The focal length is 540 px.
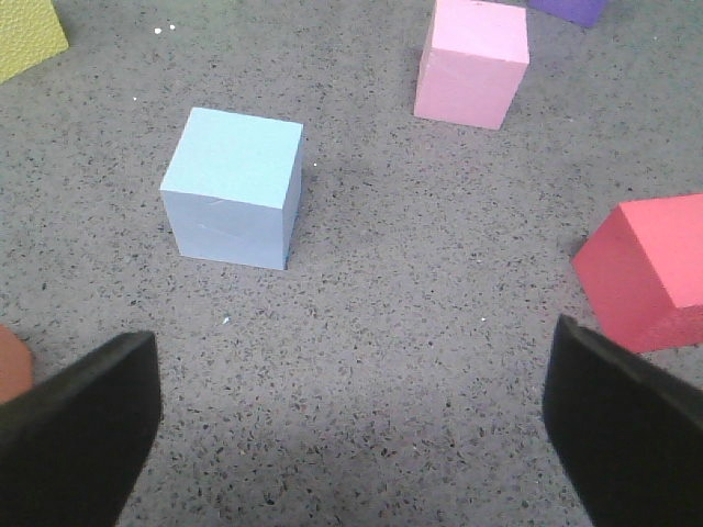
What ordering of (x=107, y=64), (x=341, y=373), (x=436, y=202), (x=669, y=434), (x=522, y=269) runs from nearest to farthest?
1. (x=669, y=434)
2. (x=341, y=373)
3. (x=522, y=269)
4. (x=436, y=202)
5. (x=107, y=64)

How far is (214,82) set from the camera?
0.39 meters

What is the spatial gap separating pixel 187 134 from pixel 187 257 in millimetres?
71

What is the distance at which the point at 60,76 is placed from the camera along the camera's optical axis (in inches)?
14.90

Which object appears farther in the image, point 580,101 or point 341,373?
point 580,101

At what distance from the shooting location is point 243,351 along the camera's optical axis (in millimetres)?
280

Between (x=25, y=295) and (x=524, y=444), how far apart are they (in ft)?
0.88

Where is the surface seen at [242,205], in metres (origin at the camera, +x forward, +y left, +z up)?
(0.262, 0.054, 0.016)

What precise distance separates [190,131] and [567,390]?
9.40 inches

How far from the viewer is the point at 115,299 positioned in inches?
11.44

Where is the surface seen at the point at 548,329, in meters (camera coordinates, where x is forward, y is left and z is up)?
(0.303, -0.110, -0.051)

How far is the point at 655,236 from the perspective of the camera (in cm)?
27.1

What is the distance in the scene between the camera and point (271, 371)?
0.28 metres

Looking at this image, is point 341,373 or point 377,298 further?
point 377,298

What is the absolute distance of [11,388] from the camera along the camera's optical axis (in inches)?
9.26

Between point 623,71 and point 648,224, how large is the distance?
0.22 meters

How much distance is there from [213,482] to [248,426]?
2.8 cm

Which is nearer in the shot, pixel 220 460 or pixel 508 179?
pixel 220 460

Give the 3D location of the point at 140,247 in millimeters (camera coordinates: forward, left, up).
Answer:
(309, 121, -5)

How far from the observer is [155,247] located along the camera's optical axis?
31.0cm

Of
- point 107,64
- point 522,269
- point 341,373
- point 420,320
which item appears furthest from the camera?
point 107,64

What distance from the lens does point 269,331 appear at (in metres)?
0.29

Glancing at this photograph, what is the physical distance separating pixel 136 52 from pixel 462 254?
10.98 inches
